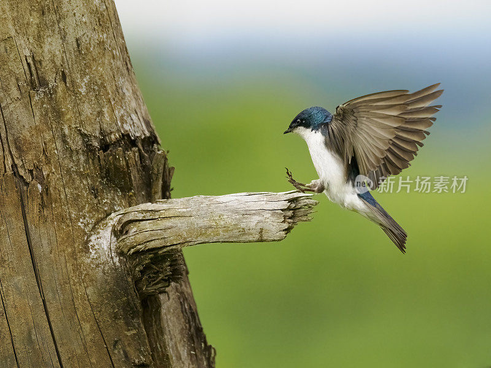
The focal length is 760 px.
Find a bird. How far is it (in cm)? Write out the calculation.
Pixel: (366, 148)
Opposite edges: (326, 195), (437, 83)
Size in the image = sqrt((437 - 326)**2 + (195 - 83)**2) = 158 px
Real size ~ 11.5 cm
Distance = focal length * real size / size in the image = 760 * 11.5 / 158 = 55.3 cm
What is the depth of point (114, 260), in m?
0.520
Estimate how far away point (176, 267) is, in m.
0.532
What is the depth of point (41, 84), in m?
0.518
